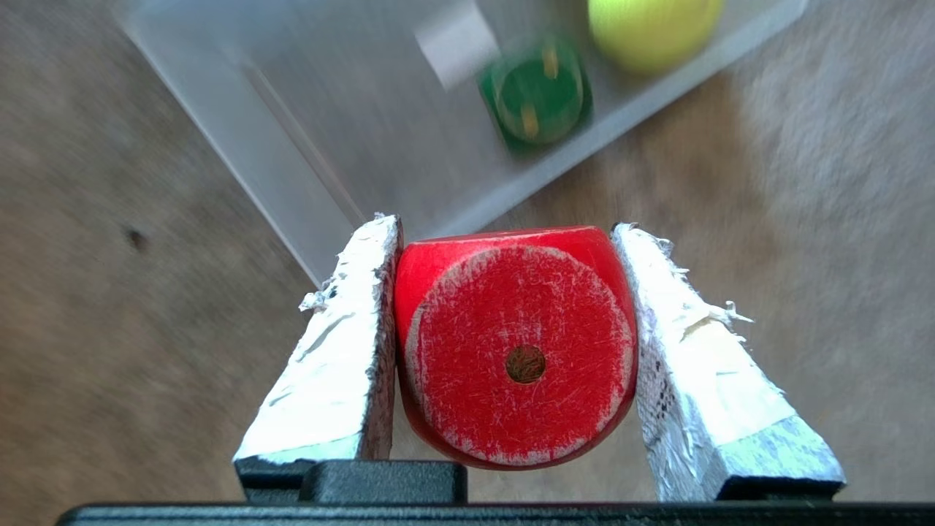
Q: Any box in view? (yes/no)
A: Yes
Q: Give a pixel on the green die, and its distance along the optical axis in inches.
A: <537, 96>, 9.9 inches
